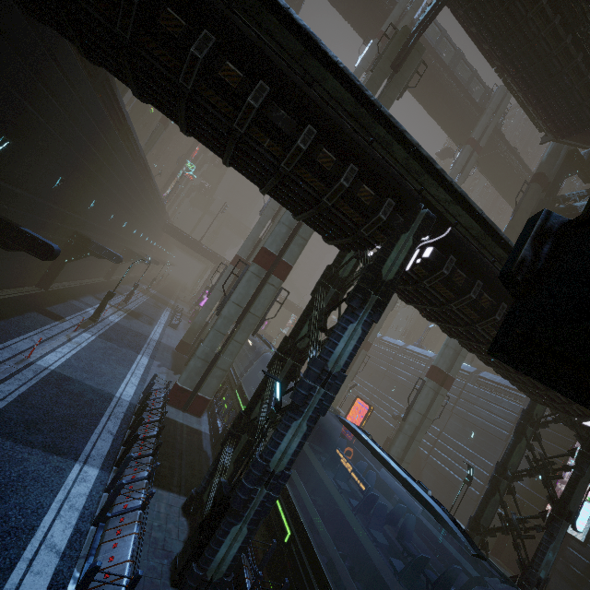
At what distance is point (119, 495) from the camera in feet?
27.9

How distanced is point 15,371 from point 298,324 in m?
11.3

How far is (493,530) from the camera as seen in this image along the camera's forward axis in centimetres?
1388

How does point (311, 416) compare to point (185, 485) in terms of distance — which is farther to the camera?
point (185, 485)

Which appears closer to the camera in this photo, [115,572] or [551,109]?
[115,572]

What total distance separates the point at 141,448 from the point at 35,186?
14.2 m

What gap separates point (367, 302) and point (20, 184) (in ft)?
55.7

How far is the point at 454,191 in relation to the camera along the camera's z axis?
748 cm

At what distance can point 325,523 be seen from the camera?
10688 millimetres

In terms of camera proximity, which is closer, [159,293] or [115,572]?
[115,572]

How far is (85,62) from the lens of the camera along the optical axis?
13.5 m

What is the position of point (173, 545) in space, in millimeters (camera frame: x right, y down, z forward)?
(-3470, 7165, 8445)

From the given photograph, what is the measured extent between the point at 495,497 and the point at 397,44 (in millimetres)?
26698

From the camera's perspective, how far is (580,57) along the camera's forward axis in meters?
16.8

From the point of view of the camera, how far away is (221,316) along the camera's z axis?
54.7 ft

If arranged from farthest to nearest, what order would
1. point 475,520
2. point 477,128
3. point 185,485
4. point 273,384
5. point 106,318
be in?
point 477,128 → point 106,318 → point 475,520 → point 185,485 → point 273,384

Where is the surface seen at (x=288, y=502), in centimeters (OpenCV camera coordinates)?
(-24, 717, 1018)

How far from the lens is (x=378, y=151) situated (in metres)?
7.33

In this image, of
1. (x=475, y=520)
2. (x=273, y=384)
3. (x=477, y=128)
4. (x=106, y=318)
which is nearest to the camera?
(x=273, y=384)

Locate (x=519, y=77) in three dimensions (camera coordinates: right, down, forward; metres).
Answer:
(14.22, -13.75, 18.69)

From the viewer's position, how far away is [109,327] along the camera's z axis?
22.1 metres

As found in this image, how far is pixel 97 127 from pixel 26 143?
4915mm

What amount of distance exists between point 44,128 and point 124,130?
8.97 m
